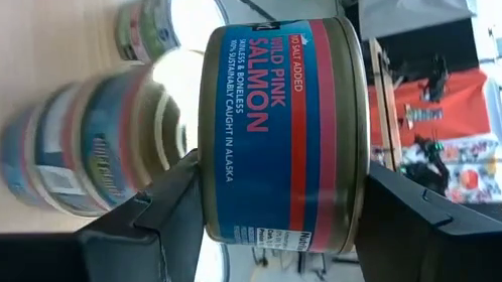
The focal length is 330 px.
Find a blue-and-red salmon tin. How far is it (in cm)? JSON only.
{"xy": [280, 133], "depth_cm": 8.6}
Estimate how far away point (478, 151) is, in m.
3.425
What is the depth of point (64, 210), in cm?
18.7
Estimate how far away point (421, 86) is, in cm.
337.9
